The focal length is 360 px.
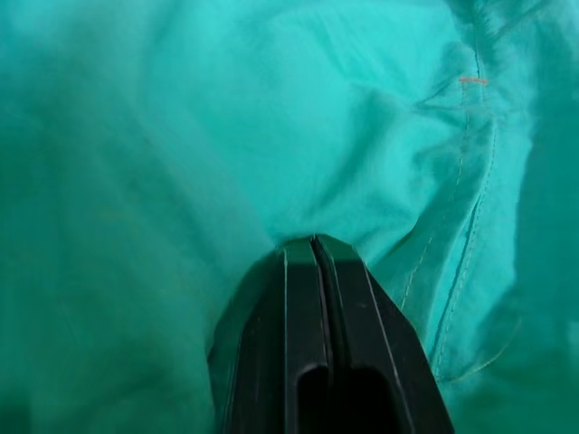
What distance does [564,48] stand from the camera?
126 mm

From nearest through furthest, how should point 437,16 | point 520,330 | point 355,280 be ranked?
point 355,280 → point 520,330 → point 437,16

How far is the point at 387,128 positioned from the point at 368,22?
1.59 inches

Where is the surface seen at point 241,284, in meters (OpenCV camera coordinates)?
(-0.011, 0.016, 0.083)

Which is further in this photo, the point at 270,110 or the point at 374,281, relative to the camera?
the point at 270,110

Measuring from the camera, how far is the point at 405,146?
107mm

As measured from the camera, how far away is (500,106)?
0.13m

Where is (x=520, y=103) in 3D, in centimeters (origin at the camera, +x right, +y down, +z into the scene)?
(8.5, -4.1, 12.9)

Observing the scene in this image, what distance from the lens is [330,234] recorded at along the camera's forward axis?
0.313 feet

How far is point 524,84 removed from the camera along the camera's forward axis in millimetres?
131

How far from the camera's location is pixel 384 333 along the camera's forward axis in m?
0.06

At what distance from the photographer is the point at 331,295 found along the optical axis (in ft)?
0.22

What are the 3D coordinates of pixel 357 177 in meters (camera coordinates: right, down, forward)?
(0.019, -0.010, 0.100)

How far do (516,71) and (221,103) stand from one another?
0.374 ft

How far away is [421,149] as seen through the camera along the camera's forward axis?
0.361 ft

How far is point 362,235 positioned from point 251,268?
0.03m

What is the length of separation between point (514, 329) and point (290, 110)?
0.09 metres

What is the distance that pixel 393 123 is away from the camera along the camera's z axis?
0.11 m

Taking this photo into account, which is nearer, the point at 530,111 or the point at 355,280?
the point at 355,280

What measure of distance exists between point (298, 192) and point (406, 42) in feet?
0.24

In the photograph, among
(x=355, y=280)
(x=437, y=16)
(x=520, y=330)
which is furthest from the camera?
(x=437, y=16)
